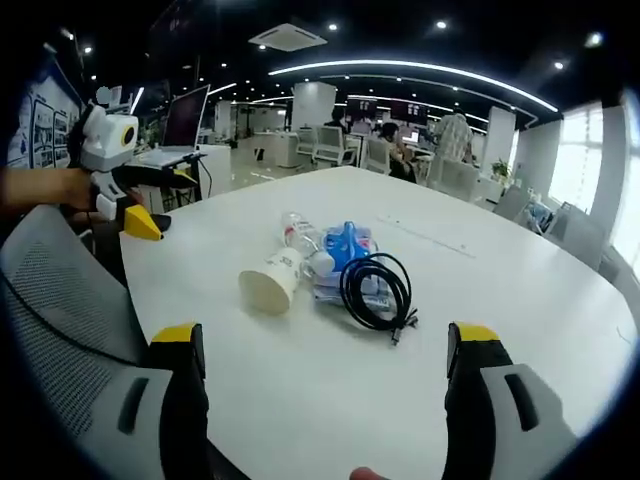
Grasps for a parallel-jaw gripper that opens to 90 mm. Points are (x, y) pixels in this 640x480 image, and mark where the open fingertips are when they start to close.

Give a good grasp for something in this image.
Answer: [[235, 281], [301, 287]]

